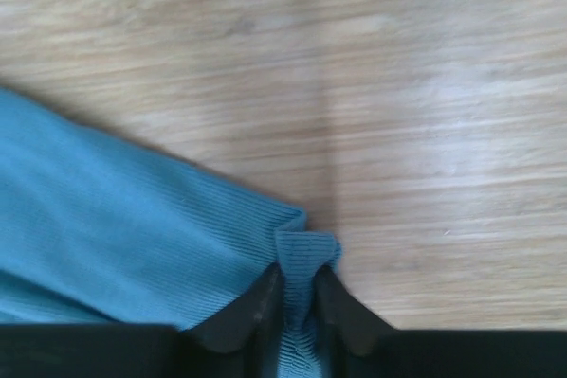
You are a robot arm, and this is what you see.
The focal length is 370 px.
**Question:** If I wanted my jaws lined up with the ribbed teal cloth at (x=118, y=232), how far would I slide sideways? Tell me briefly.
**Answer:** That's 2.8 inches to the left.

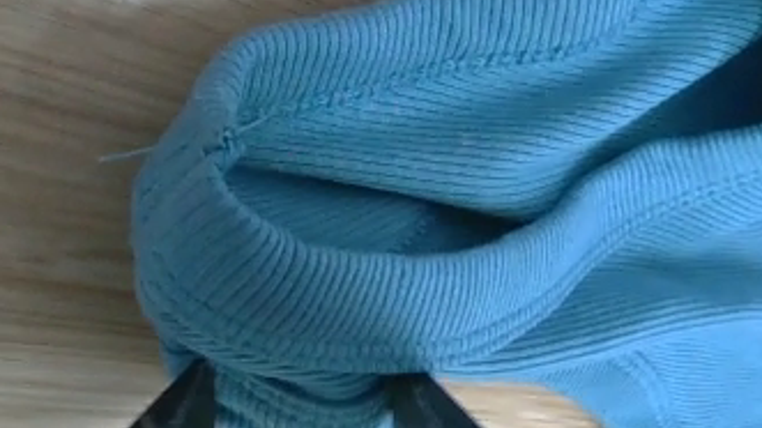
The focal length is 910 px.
**Question:** If I wanted my jaws lined up with the ribbed teal cloth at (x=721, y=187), how far would I slide sideways? Tell me briefly.
**Answer:** That's 3.2 inches to the right.

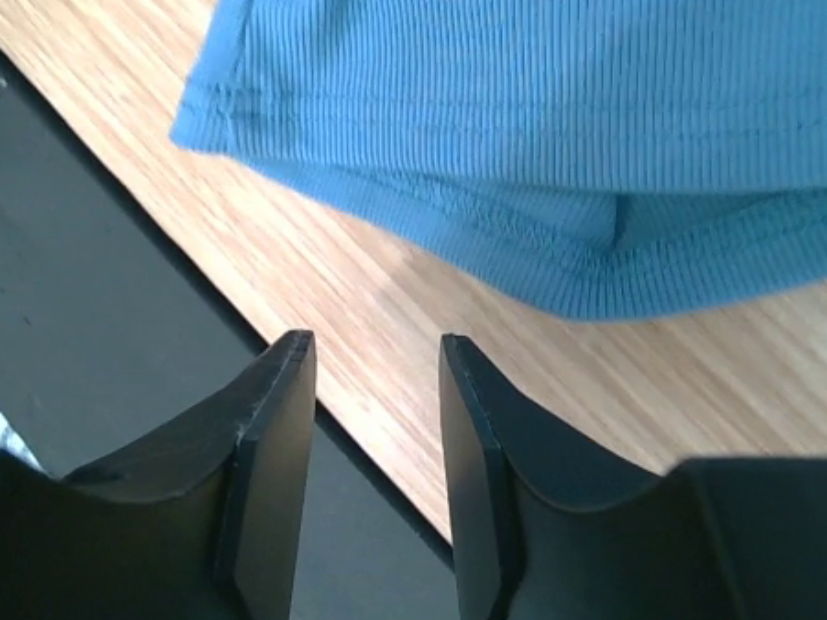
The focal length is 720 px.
**Question:** If I wanted my jaws lined up with the ribbed teal cloth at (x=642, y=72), how far would I slide sideways? Tell me briefly.
**Answer:** That's 2.0 inches to the right.

